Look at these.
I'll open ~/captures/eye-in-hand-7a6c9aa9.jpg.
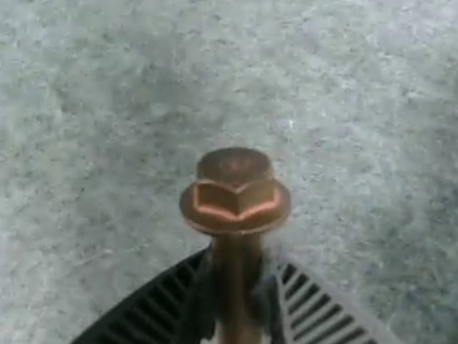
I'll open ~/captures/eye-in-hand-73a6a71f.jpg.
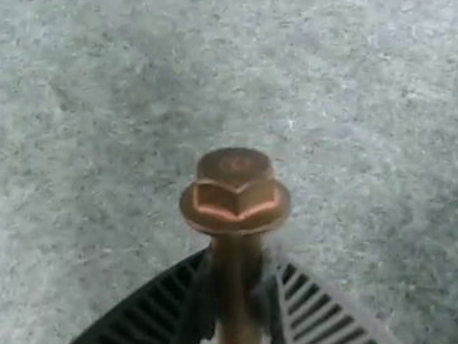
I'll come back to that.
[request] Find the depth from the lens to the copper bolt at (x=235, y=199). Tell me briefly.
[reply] About 0.12 metres.
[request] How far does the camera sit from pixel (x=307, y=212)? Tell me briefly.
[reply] 0.26 metres from the camera.
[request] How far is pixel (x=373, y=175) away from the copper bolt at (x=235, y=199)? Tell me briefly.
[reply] Close to 0.17 metres.
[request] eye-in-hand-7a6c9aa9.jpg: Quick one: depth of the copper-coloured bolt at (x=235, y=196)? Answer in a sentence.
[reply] The copper-coloured bolt at (x=235, y=196) sits about 0.12 metres away.
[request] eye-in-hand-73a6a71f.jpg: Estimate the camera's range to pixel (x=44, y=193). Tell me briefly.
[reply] Roughly 0.28 metres.
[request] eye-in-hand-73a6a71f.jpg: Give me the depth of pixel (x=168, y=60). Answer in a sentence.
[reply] The depth is 0.30 metres.
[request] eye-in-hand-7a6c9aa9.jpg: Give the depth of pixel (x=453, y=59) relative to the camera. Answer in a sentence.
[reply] It's 0.28 metres away.
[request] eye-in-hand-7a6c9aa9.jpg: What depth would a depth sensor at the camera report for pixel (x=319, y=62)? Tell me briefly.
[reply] Maybe 0.29 metres.
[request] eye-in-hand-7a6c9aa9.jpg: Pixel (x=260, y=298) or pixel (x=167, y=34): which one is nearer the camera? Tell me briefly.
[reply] Looks like pixel (x=260, y=298).
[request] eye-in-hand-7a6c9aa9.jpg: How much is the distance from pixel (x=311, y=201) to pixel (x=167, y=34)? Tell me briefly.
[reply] Just about 0.12 metres.
